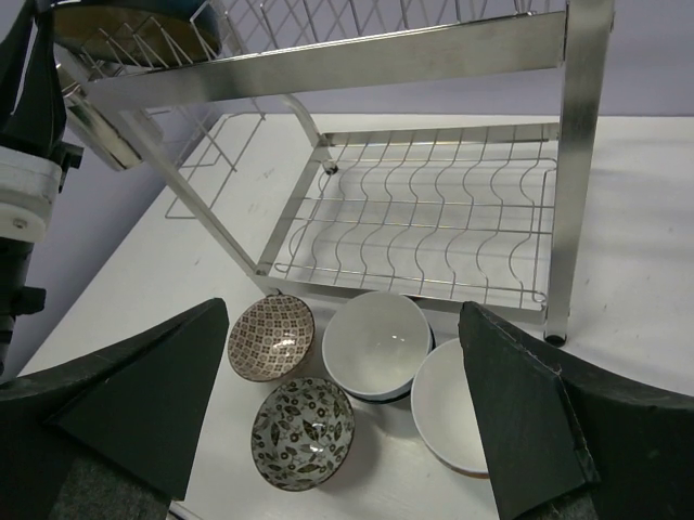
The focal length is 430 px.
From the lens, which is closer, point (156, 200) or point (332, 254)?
point (332, 254)

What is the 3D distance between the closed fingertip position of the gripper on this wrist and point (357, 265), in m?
0.468

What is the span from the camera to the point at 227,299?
0.665 meters

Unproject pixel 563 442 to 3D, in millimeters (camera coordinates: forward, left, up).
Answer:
(72, -36, -32)

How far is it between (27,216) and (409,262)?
0.451 meters

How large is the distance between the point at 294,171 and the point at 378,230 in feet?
0.801

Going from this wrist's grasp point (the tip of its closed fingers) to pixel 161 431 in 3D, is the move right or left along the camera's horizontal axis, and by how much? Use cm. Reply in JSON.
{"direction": "left", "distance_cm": 4.1}

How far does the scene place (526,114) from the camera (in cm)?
68.4

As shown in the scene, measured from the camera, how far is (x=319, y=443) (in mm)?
483

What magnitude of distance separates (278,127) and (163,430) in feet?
2.841

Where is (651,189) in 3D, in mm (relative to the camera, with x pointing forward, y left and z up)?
(539, -380, 87)

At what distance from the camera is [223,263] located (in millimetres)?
715

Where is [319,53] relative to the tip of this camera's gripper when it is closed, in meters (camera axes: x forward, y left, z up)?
(0.107, 0.017, 0.142)

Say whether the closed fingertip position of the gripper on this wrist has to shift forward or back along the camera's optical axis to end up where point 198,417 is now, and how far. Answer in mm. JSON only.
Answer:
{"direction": "back", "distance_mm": 25}

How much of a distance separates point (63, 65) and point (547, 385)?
16.66 inches

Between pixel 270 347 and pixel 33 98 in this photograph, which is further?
pixel 270 347

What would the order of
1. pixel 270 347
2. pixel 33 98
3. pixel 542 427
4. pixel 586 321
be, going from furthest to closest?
pixel 270 347 > pixel 586 321 > pixel 33 98 > pixel 542 427

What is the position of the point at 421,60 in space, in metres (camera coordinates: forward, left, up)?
(0.240, -0.037, 0.112)

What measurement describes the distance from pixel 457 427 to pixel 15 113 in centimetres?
42.4

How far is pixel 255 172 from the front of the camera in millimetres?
832

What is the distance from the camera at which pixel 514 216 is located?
578 millimetres

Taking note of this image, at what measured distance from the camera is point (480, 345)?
0.121 metres

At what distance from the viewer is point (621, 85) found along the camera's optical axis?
0.589 metres

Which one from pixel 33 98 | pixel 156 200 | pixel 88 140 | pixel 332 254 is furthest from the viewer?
pixel 156 200

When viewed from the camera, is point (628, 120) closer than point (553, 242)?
No

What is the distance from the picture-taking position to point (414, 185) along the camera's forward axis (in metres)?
0.672

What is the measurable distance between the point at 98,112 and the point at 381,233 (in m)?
0.387
